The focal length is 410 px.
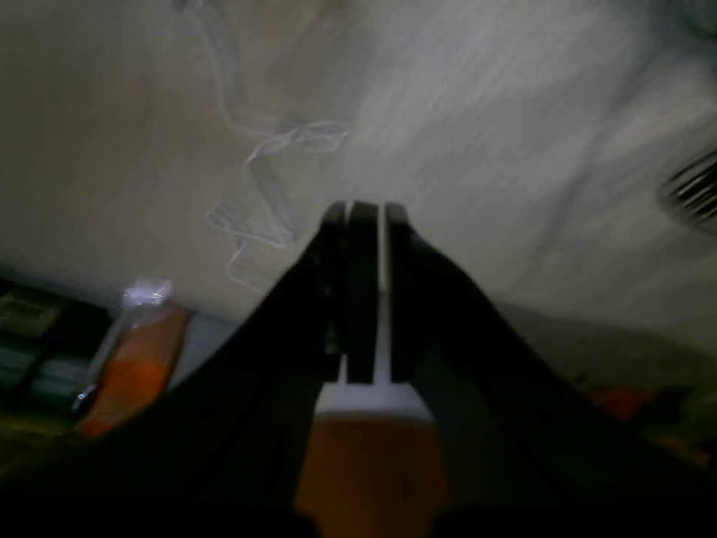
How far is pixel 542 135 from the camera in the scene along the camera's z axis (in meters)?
0.200

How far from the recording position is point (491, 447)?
0.060 m

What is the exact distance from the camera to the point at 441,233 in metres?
0.249

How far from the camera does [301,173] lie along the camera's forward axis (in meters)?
0.231

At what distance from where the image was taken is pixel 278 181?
236 mm
